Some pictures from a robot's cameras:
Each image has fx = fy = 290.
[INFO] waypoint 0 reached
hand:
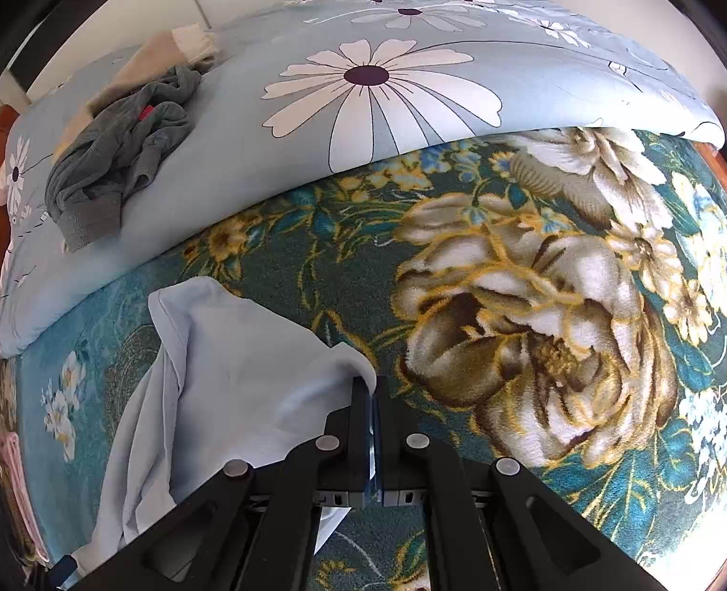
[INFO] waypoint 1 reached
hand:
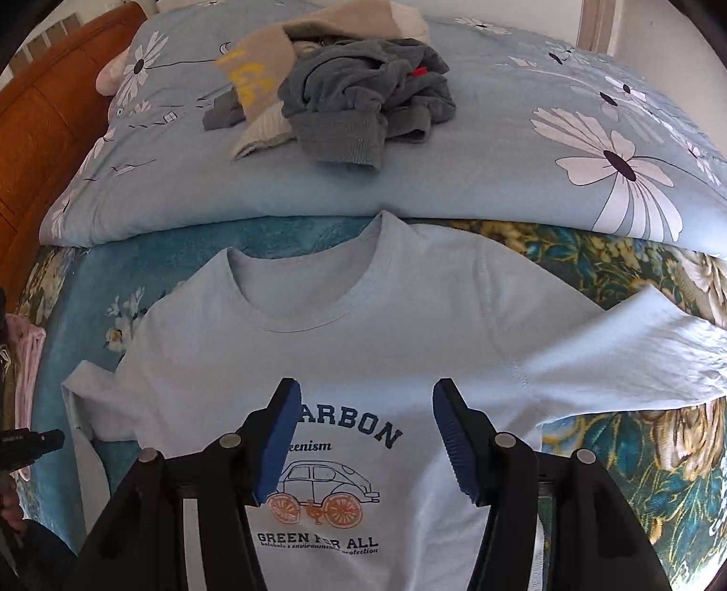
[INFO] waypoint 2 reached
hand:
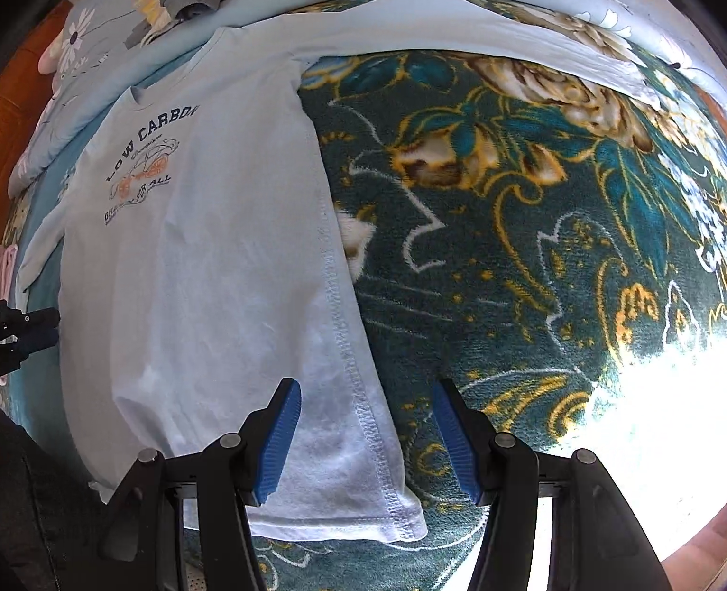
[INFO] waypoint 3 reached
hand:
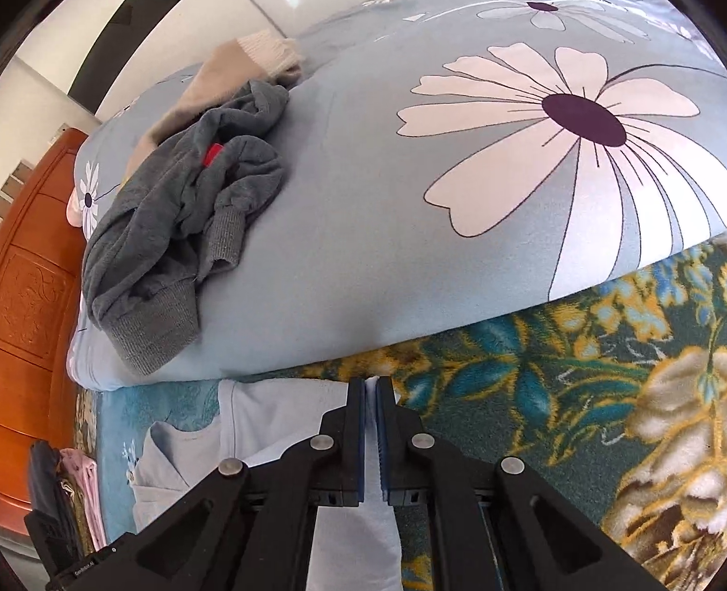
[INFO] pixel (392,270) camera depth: 126 mm.
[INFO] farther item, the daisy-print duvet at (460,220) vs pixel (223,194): Pixel (223,194).
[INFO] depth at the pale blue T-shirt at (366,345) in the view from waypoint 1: 199 mm.
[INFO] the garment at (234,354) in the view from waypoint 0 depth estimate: 164 mm.
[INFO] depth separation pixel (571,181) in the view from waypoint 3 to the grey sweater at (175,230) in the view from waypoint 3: 95 mm.
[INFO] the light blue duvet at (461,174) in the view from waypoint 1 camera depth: 226 mm.
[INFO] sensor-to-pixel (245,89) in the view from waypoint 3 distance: 269 mm.
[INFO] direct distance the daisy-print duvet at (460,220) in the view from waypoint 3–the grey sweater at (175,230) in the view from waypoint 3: 196 mm.
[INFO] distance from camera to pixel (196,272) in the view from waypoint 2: 148 mm.
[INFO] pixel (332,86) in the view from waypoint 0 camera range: 194 mm.
